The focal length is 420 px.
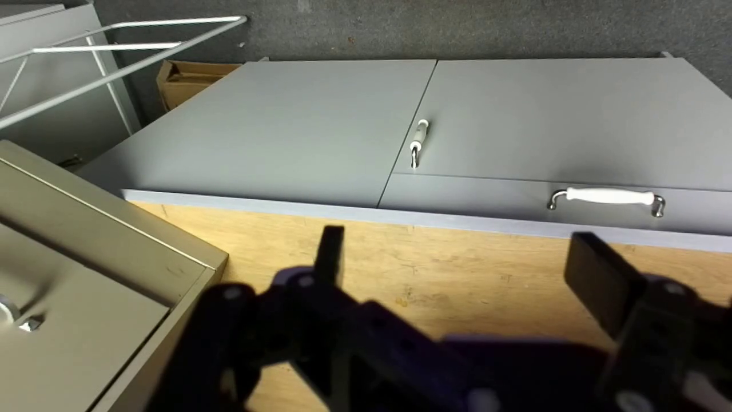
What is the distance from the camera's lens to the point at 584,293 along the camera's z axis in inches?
5.80

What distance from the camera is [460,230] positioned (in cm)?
45.2

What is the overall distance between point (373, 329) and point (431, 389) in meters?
0.021

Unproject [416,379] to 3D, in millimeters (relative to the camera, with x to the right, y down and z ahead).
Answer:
(8, 31, 75)

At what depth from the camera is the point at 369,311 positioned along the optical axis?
98mm

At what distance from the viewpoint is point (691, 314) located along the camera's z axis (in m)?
0.104

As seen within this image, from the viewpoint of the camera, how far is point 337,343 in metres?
0.095

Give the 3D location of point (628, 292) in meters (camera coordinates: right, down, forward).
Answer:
(0.076, 0.025, 0.124)

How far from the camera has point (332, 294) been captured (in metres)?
0.112

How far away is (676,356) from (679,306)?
0.029 m

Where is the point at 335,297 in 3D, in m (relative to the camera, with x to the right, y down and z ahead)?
(-0.009, 0.024, 0.110)

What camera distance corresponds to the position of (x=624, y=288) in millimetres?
125

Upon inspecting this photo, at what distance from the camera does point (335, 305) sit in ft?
0.340

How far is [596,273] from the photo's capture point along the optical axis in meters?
0.139
